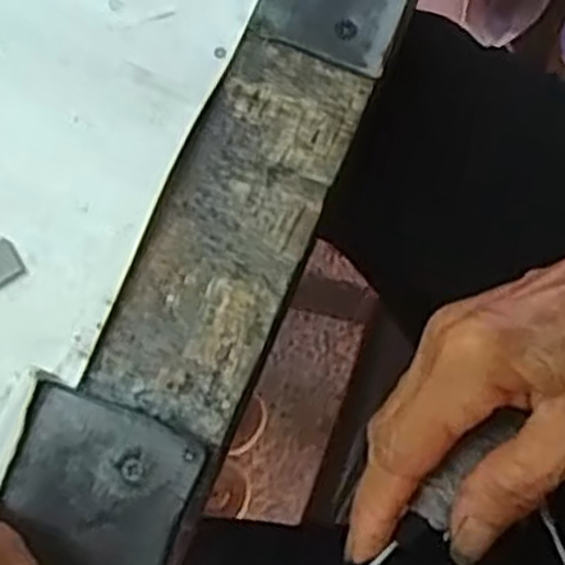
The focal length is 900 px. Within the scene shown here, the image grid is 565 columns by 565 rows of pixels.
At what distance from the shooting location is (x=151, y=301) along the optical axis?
307mm

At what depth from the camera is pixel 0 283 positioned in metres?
0.30

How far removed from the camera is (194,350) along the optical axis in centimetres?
30.3

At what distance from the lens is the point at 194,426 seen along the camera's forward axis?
29.8 centimetres

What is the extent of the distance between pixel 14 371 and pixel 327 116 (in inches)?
5.40

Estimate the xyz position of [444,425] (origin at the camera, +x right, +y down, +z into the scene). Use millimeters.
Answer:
(47, 41, 265)

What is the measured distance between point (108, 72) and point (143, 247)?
0.07 metres

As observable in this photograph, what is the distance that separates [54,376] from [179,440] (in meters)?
0.05

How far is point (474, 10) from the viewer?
1062mm

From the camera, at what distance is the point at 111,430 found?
286 millimetres

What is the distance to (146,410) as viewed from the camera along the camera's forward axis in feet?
0.98

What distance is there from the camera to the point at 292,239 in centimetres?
31.2

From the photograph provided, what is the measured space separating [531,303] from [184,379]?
0.373 ft

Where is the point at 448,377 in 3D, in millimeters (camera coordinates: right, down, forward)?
(47, 27, 260)

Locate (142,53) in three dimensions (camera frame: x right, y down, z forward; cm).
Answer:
(-5.1, -8.4, 32.5)

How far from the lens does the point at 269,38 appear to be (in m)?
0.33

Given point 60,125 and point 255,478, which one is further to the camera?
point 255,478
